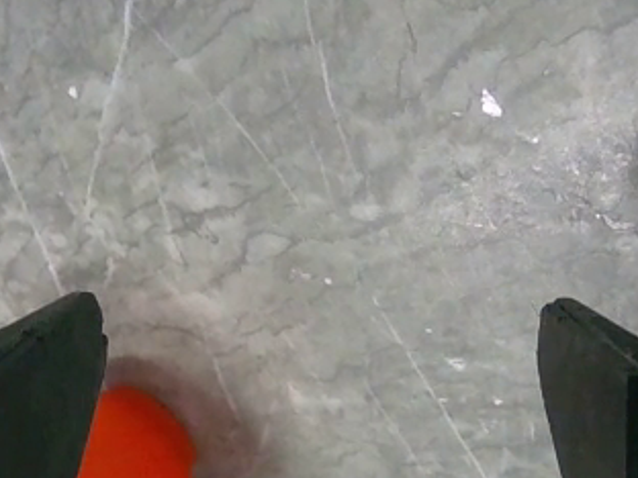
Question: How far is the point at (534, 176) from me, looking through this camera?
[A] 8.1 cm
[B] 17.0 cm
Answer: [B]

Question: I'm trying to figure out if the point at (170, 52) or the point at (528, 148) is closer to the camera. Which?
[A] the point at (170, 52)
[B] the point at (528, 148)
Answer: [B]

Question: please estimate depth for the point at (350, 182)
[A] 11.9 cm
[B] 20.1 cm
[C] 7.1 cm
[D] 33.9 cm
Answer: [B]

Question: What's the distance from my viewpoint to the point at (516, 413)?
[A] 42.6 cm
[B] 84.1 cm
[C] 21.6 cm
[D] 166.0 cm
Answer: [C]

